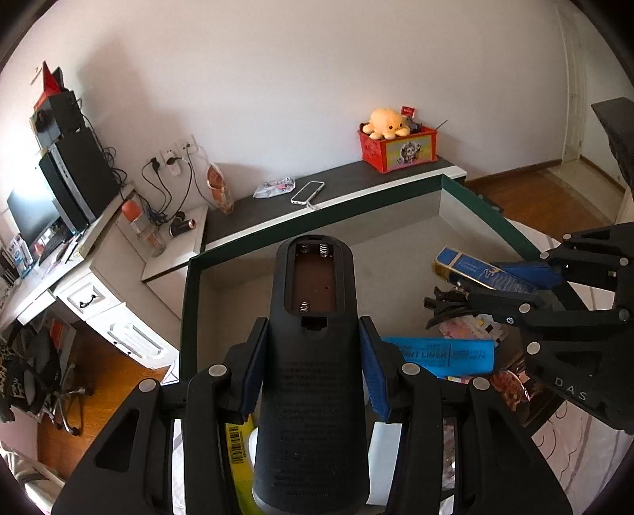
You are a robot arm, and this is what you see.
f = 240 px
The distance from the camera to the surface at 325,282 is 12.4 cm.
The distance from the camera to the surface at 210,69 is 68.8 cm.
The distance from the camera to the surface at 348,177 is 101.3 cm.
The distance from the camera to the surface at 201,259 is 21.1 cm.
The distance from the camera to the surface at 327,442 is 7.1 cm.
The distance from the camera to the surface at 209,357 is 16.9 cm.
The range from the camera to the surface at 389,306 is 19.4 cm.
